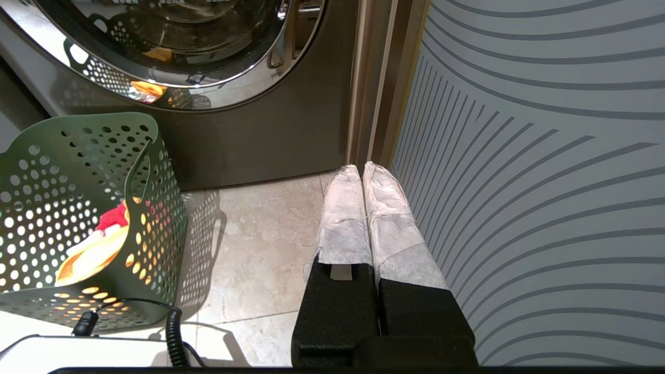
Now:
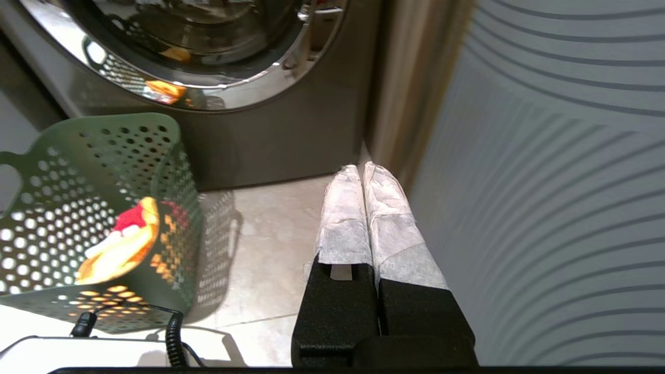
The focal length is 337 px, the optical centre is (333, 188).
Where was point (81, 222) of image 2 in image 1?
[64, 221]
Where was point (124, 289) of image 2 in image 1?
[98, 290]
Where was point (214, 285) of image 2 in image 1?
[196, 285]
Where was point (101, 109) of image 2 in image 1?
[83, 108]
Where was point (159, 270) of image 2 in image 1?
[135, 270]
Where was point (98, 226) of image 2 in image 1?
[82, 225]
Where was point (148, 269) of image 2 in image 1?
[123, 270]
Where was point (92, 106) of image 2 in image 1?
[76, 106]
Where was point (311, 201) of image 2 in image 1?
[297, 201]
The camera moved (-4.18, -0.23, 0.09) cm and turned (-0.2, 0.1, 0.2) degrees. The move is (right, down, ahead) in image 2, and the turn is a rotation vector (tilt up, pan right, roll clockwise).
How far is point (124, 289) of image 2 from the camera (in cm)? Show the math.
In image 1: (98, 290)
Lens distortion: small
With the camera's turn undone = (98, 290) rotated by (0.2, -0.1, -0.2) degrees = (98, 290)
Disparity in x = 98 - 124 = -26 px
Pixels from centre = 98 - 333 = -235 px
Depth = (focal length × move right - pixels from centre × move ahead) / disparity = (337 × (-4.18) - (-235) × 0.09) / (-26) = (-1408.66 - (-21.15)) / (-26) = -1387.51 / (-26) = 53.4 cm
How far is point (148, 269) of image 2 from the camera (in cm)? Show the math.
In image 1: (123, 270)
Lens distortion: small
With the camera's turn undone = (123, 270) rotated by (0.2, -0.1, -0.2) degrees = (123, 270)
Disparity in x = 123 - 148 = -25 px
Pixels from centre = 123 - 333 = -210 px
Depth = (focal length × move right - pixels from centre × move ahead) / disparity = (337 × (-4.18) - (-210) × 0.09) / (-25) = (-1408.66 - (-18.9)) / (-25) = -1389.76 / (-25) = 55.6 cm
